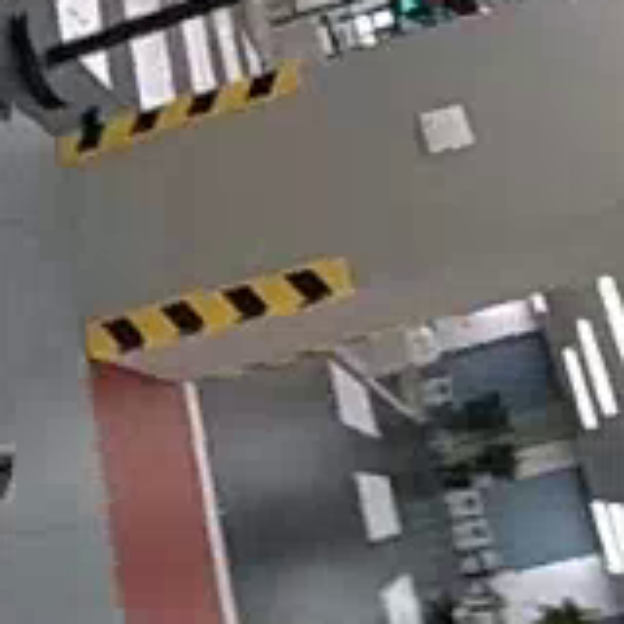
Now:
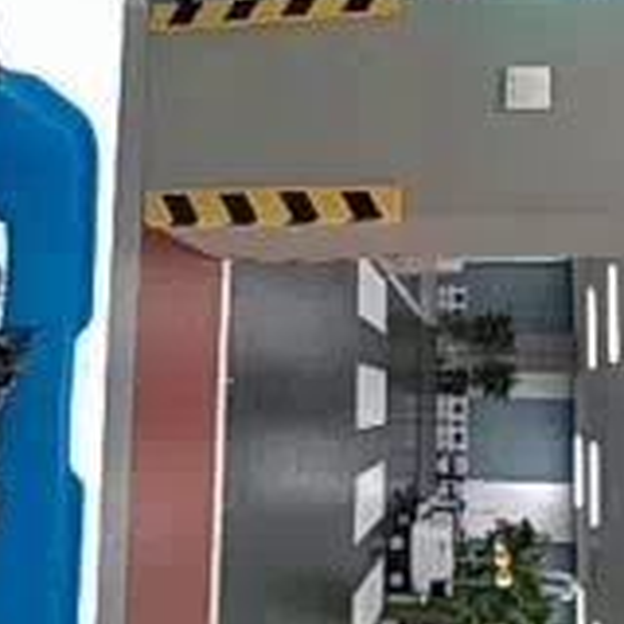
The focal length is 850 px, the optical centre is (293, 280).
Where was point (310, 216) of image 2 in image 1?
[258, 308]
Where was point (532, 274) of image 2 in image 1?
[509, 351]
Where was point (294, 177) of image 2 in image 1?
[233, 273]
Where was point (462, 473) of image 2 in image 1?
[491, 568]
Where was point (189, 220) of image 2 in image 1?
[135, 343]
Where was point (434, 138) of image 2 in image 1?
[366, 200]
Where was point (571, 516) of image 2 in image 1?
[613, 586]
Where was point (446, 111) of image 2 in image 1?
[370, 171]
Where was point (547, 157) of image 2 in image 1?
[483, 192]
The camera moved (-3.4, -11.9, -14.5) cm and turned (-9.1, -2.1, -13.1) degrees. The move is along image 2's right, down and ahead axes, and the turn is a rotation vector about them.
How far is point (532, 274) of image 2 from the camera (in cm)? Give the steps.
Same point in image 1: (509, 351)
Lens distortion: small
Corrected for the turn = (509, 351) rotated by (9.1, 2.1, 13.1) degrees = (535, 268)
Disparity in y = 268 - 274 = -6 px, too small to triangulate
Depth by eye: about 1097.4 cm
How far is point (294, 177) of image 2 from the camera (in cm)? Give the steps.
Same point in image 1: (233, 273)
Lens distortion: small
Corrected for the turn = (233, 273) rotated by (9.1, 2.1, 13.1) degrees = (282, 128)
Disparity in y = 128 - 177 = -49 px
Pixels from centre = 128 - 280 = -152 px
Depth = (focal length * move down - pixels from centre * move ahead) / disparity = (850 * (-11.9) - (-152) * (-14.5)) / (-49) = (-10115 - 2204) / (-49) = -12319 / (-49) = 251.4 cm
